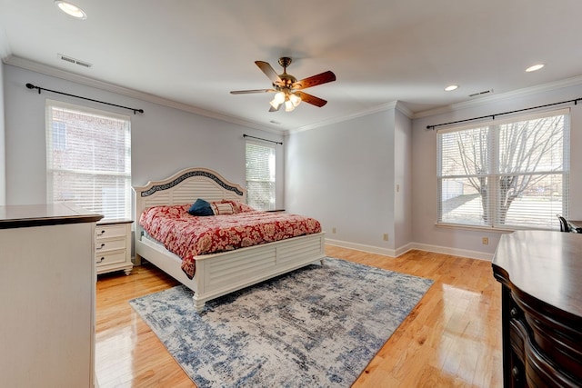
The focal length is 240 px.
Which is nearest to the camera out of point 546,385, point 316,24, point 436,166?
point 546,385

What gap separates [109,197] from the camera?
345cm

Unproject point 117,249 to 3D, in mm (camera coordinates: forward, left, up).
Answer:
(3117, 2261, -724)

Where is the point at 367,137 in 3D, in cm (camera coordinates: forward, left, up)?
(435, -140, 103)

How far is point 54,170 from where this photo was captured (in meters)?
2.99

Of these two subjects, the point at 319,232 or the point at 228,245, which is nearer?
the point at 228,245

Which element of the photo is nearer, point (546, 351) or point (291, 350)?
point (546, 351)

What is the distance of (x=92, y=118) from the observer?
10.8 feet

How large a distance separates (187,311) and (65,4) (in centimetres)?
274

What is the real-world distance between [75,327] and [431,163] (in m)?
4.96

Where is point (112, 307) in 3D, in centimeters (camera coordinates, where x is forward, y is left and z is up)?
(230, 172, -109)

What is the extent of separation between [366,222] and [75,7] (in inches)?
175

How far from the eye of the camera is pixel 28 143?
2.81 m

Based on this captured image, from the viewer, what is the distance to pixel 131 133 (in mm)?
3590

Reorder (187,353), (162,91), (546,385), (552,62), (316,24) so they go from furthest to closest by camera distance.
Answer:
(162,91)
(552,62)
(316,24)
(187,353)
(546,385)

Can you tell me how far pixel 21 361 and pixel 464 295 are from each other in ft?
11.0

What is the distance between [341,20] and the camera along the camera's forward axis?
204cm

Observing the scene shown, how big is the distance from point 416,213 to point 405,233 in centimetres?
49

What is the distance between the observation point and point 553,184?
3322 millimetres

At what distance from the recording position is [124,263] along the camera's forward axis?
124 inches

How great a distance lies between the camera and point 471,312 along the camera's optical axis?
221 cm

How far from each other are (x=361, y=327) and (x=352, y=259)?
197cm

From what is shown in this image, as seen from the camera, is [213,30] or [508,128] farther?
[508,128]
